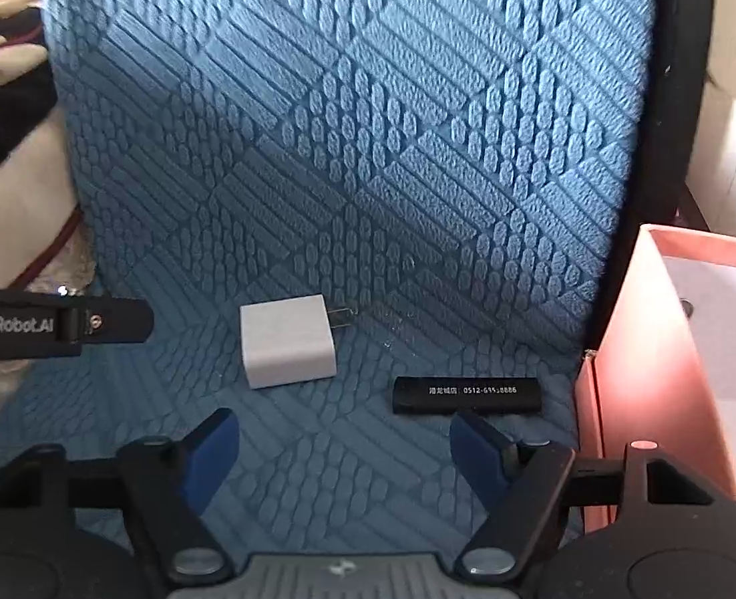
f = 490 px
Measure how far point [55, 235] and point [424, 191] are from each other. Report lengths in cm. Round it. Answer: 25 centimeters
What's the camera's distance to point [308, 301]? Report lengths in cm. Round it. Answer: 30 centimeters
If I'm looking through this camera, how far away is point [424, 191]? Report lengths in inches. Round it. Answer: 10 inches
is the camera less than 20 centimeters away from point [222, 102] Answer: no
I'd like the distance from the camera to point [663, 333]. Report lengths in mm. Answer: 167 millimeters
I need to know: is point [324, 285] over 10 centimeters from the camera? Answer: yes
